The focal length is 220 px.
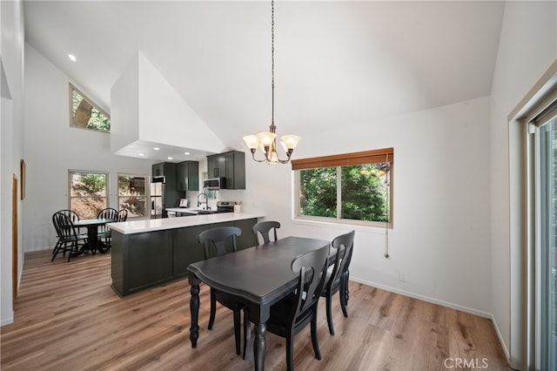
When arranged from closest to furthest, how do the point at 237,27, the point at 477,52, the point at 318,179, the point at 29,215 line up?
the point at 477,52 < the point at 237,27 < the point at 318,179 < the point at 29,215

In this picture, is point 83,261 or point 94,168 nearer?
point 83,261

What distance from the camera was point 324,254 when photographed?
1.61 metres

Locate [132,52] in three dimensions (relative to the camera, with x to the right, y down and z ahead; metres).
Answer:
(-2.40, -2.19, 3.64)

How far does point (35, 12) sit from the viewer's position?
3707 millimetres

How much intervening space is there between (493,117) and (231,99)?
11.2ft

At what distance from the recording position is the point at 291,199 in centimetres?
410

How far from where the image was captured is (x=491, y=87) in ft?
7.40

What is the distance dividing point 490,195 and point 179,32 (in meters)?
4.25

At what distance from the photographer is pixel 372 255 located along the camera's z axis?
3.12 m

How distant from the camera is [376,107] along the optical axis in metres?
2.92

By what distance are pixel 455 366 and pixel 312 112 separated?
3.12 m

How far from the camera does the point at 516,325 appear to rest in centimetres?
165

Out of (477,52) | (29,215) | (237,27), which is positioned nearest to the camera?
(477,52)

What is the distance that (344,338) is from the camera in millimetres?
2023

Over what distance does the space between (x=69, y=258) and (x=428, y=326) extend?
5819mm

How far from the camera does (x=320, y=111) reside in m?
3.29

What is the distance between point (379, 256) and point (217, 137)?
12.8ft

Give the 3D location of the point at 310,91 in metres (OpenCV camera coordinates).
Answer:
(0.44, -1.31, 3.05)

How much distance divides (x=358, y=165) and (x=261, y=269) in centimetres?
234

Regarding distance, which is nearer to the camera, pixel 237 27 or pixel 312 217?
pixel 237 27

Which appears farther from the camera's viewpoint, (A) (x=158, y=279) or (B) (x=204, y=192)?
(B) (x=204, y=192)

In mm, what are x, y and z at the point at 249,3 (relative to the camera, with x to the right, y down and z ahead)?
(-319, -1995, 2414)
